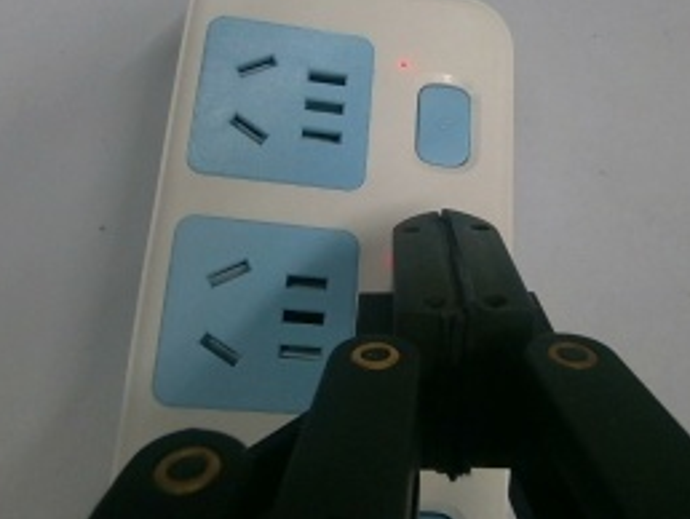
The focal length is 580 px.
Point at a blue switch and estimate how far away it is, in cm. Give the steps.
Position in the image: (445, 127)
Edge pixels: (442, 84), (442, 167)
Size in pixels = 167 - 84 = 83 px
Actual size ≈ 1.9 cm
Distance = focal length × actual size / size in pixels = 580 × 1.9 / 83 = 13.3 cm
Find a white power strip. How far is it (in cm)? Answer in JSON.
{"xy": [223, 185], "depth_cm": 11.1}
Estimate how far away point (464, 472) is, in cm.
8.1
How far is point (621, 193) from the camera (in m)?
0.16
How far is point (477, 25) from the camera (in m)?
0.13
